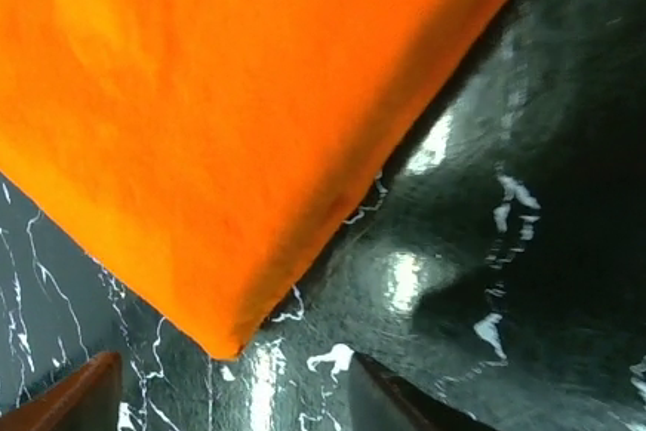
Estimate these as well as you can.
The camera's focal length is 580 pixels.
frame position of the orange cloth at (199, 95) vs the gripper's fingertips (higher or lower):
higher
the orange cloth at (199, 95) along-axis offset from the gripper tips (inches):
2.1
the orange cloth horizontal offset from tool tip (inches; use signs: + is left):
0.3
